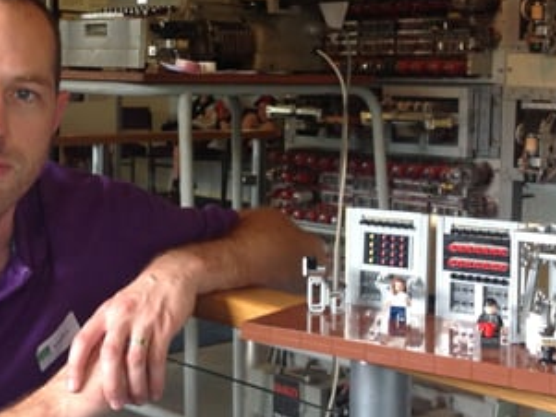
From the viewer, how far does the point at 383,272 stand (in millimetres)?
1278

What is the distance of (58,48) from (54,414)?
57cm

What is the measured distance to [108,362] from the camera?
1225 mm

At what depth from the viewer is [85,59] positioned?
130 inches

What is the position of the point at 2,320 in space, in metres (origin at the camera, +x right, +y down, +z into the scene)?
(-0.38, 0.15, 1.45)

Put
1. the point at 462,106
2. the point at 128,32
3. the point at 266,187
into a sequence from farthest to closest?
1. the point at 266,187
2. the point at 462,106
3. the point at 128,32

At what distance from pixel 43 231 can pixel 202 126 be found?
19.4 ft

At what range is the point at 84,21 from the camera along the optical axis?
3.33m

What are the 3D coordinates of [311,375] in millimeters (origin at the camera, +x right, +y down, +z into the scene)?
(91, 463, 2956)

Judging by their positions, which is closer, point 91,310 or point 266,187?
point 91,310

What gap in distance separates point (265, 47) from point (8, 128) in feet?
7.72

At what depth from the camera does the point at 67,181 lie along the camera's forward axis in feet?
5.59

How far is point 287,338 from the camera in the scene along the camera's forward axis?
1.19 meters

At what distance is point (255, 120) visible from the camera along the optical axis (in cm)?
708

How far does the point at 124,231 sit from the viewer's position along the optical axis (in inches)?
65.1

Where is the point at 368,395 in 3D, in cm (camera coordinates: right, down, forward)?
(10, 21, 120)

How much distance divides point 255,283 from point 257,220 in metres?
0.19

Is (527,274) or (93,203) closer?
(527,274)

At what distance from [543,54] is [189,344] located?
225 centimetres

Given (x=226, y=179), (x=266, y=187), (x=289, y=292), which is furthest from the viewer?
(x=226, y=179)

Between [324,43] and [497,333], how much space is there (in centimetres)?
304

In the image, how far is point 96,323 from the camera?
4.13 ft

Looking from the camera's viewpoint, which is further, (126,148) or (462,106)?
(126,148)
